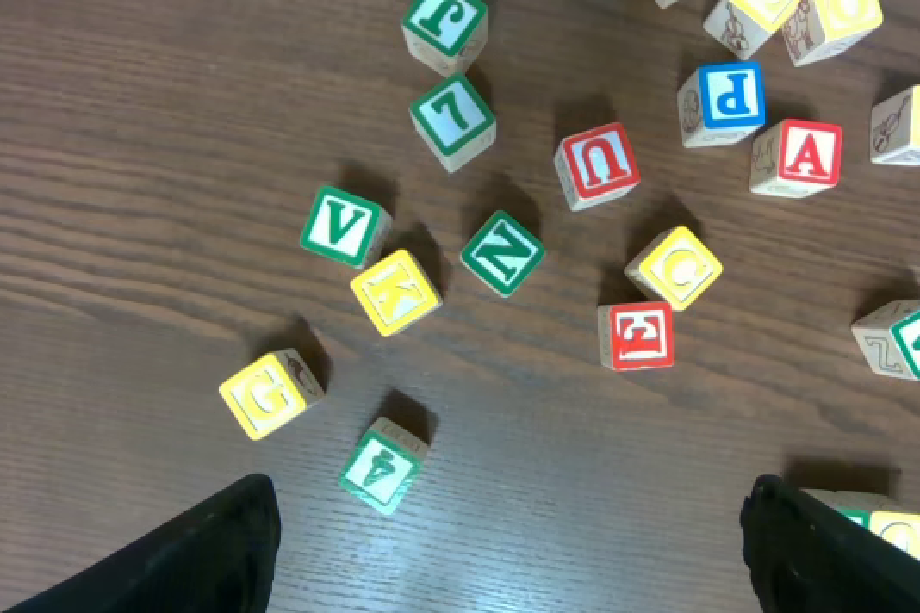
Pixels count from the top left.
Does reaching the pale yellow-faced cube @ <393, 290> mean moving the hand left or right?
left

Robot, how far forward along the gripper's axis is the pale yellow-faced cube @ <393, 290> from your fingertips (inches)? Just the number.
6.3

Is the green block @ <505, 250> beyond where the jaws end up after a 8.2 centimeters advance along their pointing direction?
yes

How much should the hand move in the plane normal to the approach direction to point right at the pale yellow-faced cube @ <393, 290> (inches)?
left by 2.0; down by 1.2

